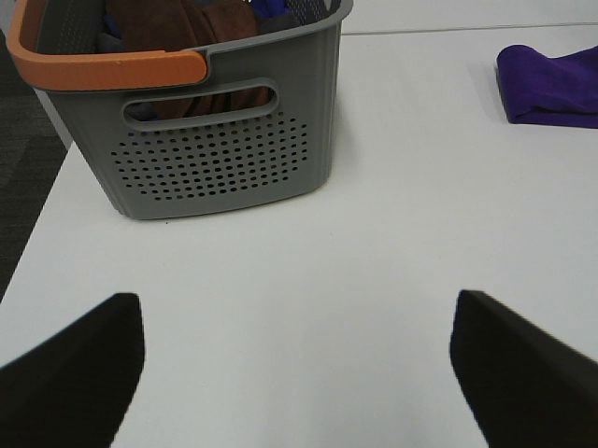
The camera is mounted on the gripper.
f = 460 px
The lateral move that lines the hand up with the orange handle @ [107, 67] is 12.0 cm left.
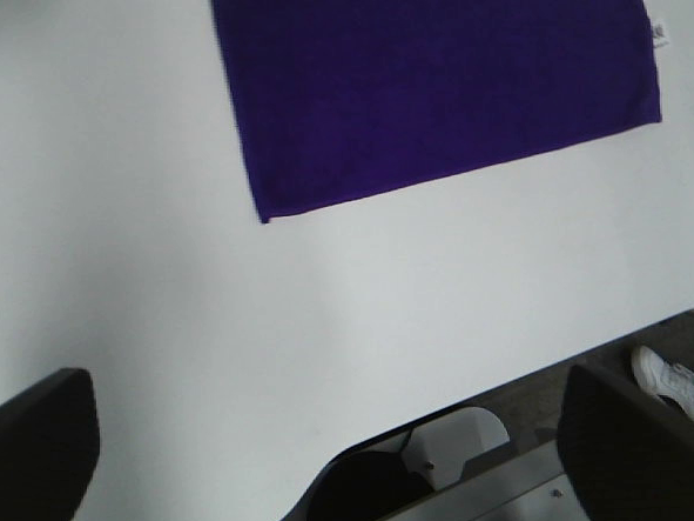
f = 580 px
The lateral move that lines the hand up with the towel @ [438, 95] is 7.0 cm right.
